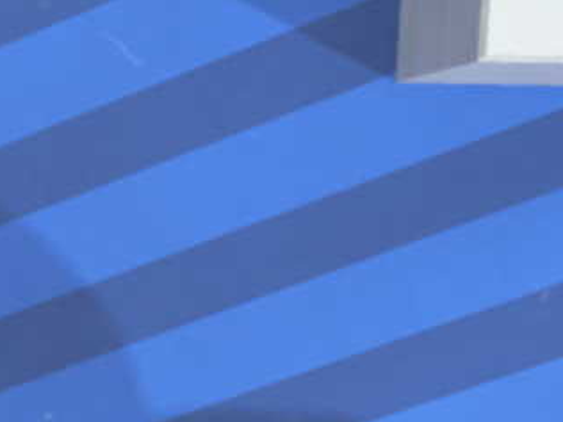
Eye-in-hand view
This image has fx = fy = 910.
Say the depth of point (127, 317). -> 131 millimeters.
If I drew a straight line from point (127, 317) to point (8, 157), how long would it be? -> Roughly 29 millimeters in a straight line.
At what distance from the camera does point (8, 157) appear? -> It's about 128 millimeters away.
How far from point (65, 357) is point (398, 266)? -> Roughly 50 millimeters.
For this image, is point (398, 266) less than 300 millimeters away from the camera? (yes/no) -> yes
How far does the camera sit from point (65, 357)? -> 131 millimeters from the camera.
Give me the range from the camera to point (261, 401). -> Roughly 132 millimeters from the viewpoint.
